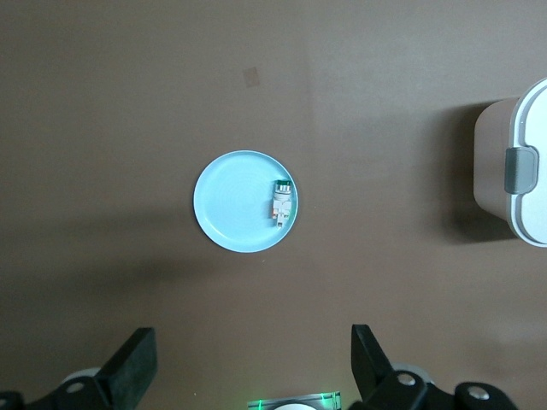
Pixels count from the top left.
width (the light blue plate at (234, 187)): 18 centimeters
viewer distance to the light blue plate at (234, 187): 59 centimeters
